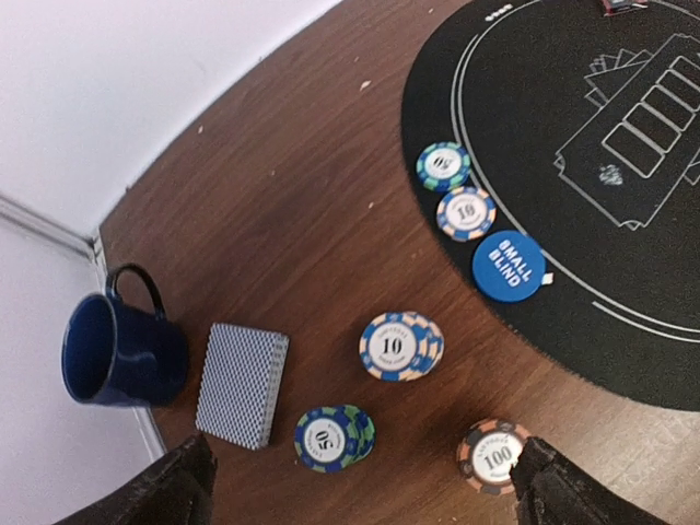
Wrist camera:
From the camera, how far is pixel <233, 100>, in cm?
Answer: 40.0 cm
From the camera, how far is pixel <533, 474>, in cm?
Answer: 8.1 cm
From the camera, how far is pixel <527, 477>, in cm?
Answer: 8.3 cm
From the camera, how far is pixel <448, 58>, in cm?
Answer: 30.7 cm
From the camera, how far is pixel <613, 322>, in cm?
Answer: 19.4 cm
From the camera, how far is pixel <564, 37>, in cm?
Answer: 27.3 cm
